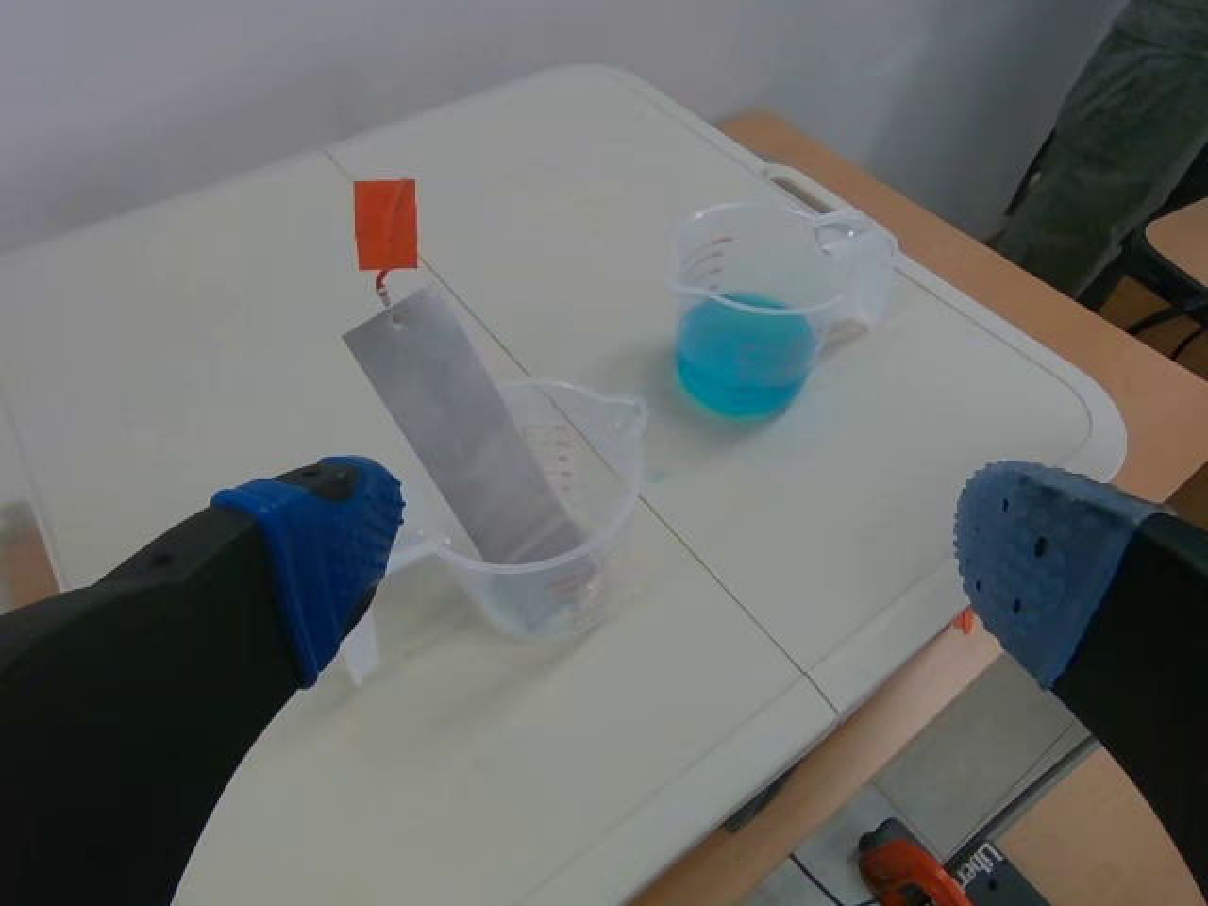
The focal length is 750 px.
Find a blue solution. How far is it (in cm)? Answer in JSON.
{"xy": [740, 359], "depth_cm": 38.3}
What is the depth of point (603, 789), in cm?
30.0
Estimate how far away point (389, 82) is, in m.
0.730
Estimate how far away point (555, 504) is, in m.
0.336
